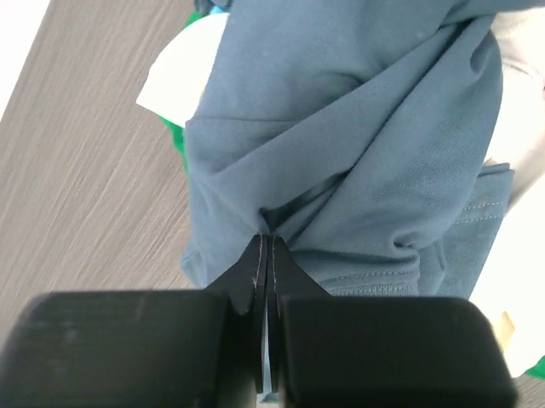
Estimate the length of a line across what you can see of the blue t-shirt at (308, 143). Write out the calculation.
Actual size ≈ 15.6 cm
Edges: (184, 139), (487, 149)
Apparent size = √((487 - 184)² + (149 - 139)²) = 303 px
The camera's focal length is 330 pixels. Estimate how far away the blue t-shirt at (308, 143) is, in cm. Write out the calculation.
Distance = focal length × actual size / apparent size = 330 × 15.6 / 303 = 17.0 cm
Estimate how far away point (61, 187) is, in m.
0.45
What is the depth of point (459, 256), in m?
0.21
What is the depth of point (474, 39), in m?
0.16
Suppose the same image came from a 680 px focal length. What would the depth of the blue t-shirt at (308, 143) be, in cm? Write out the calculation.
Distance = focal length × actual size / apparent size = 680 × 15.6 / 303 = 35.0 cm
